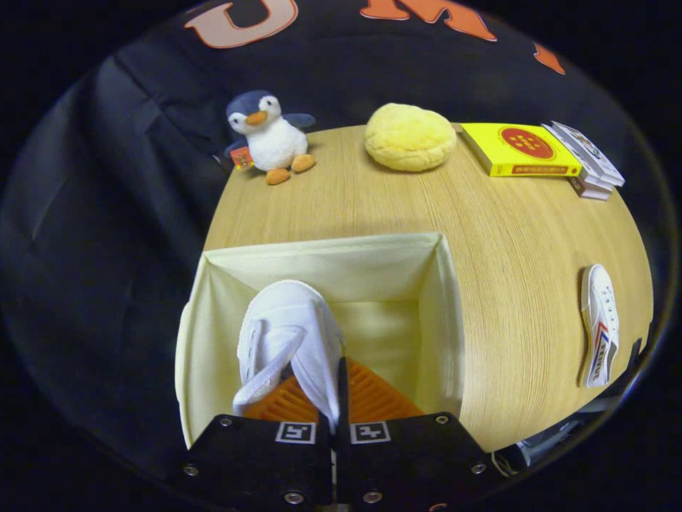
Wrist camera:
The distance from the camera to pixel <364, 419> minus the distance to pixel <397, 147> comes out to -246 mm.
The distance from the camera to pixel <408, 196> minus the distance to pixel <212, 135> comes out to -222 mm.
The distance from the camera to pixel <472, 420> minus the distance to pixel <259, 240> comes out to -196 mm.
